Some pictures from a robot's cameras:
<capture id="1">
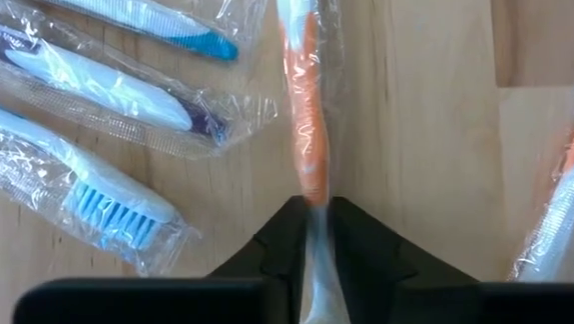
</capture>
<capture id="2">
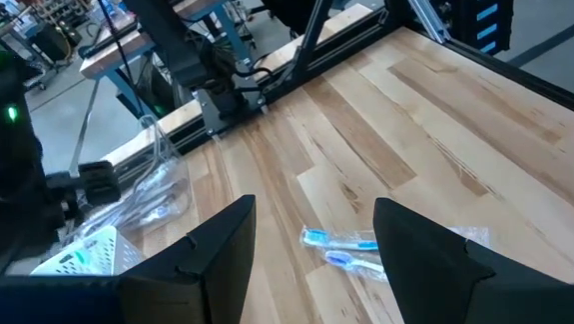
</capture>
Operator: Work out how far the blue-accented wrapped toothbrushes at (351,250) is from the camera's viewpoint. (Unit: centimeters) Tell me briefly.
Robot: Roughly 36.3 centimeters.
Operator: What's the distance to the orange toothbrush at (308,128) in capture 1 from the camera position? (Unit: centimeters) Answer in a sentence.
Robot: I'd estimate 8.5 centimeters.
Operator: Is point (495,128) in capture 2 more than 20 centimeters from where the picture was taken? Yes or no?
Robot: Yes.
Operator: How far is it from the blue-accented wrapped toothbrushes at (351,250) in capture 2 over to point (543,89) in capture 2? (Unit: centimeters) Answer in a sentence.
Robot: It's about 31.3 centimeters.
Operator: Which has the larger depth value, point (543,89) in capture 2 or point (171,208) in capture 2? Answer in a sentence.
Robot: Point (171,208) in capture 2 sits farther back.
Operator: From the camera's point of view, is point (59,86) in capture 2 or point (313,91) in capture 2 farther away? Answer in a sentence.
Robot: Point (59,86) in capture 2 is further.
